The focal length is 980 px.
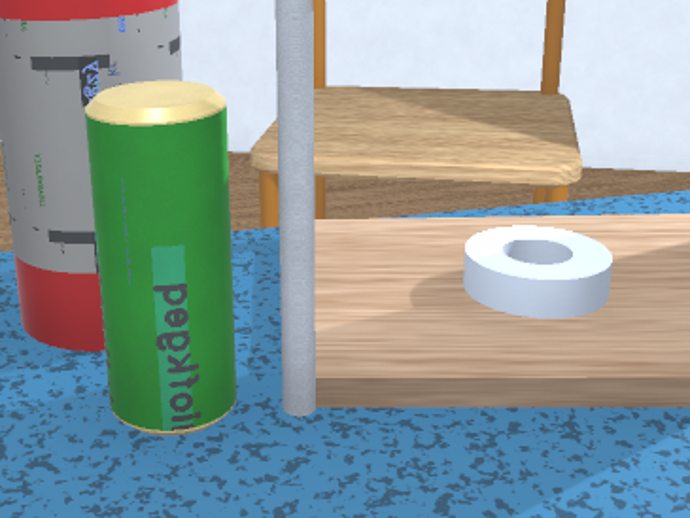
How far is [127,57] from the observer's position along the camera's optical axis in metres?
0.41

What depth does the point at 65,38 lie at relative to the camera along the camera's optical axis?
1.291ft

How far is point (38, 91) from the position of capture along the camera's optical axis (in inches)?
15.89

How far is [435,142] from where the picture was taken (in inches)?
54.41

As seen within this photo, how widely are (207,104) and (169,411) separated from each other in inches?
4.76

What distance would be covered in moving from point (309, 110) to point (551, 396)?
0.16 meters

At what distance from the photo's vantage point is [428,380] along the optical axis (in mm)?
411

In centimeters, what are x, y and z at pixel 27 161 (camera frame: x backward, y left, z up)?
(-42.0, 14.1, 4.3)

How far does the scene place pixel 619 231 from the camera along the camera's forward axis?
1.846 ft

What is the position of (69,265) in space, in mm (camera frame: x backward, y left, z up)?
(-434, 125, -3)

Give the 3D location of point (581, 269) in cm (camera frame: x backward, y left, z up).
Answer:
(-46.7, -10.5, -0.4)

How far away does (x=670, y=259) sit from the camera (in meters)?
0.53

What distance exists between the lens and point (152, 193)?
34.5cm

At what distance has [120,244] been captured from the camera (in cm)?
35.6
